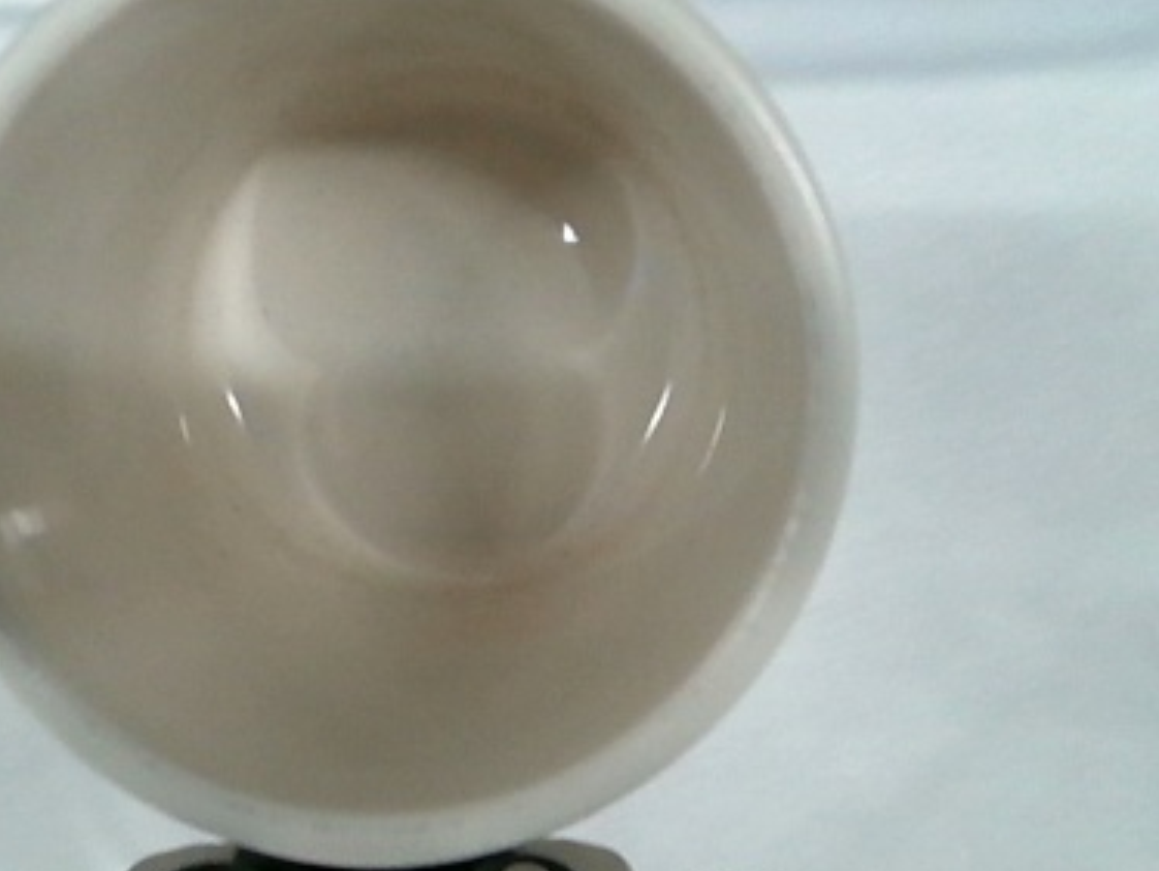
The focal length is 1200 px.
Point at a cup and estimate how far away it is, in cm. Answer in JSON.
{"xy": [373, 314], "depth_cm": 19.2}
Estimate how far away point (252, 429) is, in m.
0.189
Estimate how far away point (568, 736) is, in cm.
14.5
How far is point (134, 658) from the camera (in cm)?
13.9
